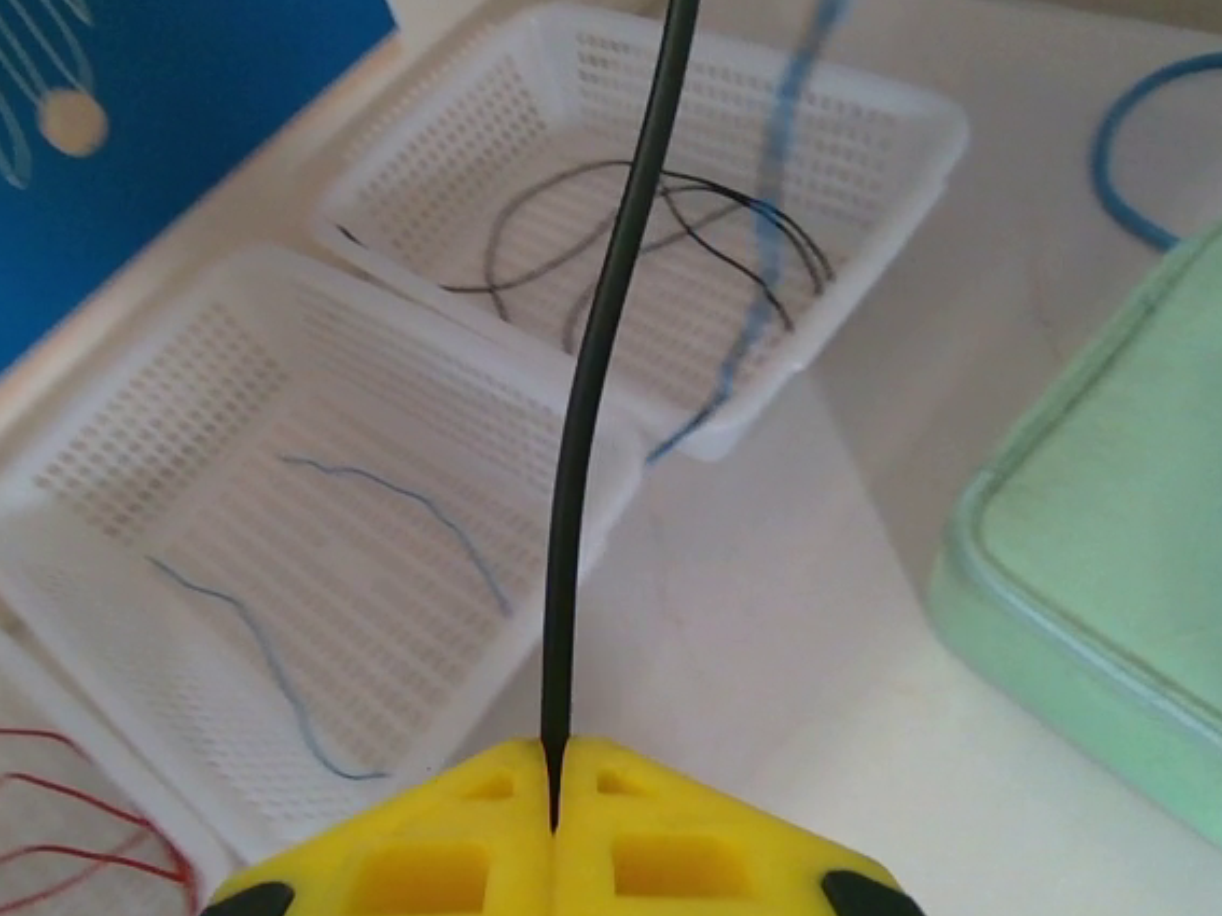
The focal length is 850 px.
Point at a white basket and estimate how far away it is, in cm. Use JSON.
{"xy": [287, 356], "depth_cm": 61.0}
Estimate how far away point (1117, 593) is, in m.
0.335
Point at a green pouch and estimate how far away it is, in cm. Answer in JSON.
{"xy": [1082, 583], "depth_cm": 34.1}
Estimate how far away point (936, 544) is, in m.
0.454
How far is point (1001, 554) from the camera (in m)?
0.355
